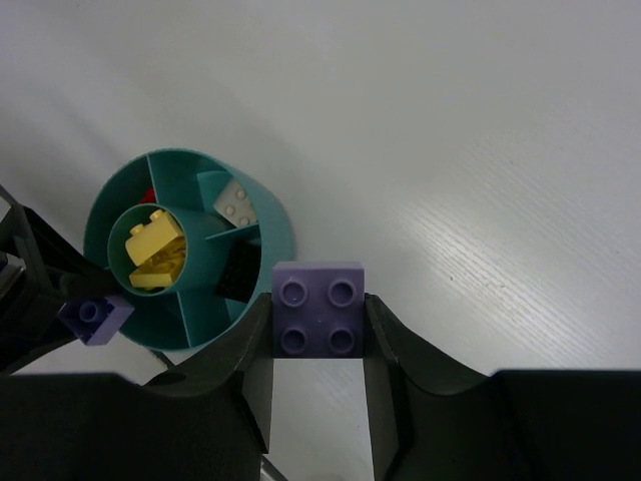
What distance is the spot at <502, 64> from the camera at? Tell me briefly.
Roughly 326 millimeters from the viewpoint.

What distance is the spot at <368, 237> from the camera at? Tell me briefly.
Roughly 347 millimeters from the viewpoint.

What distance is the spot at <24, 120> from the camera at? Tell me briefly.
Roughly 428 millimeters from the viewpoint.

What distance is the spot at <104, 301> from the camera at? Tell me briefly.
Roughly 250 millimeters from the viewpoint.

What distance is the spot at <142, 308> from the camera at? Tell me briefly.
Roughly 315 millimeters from the viewpoint.

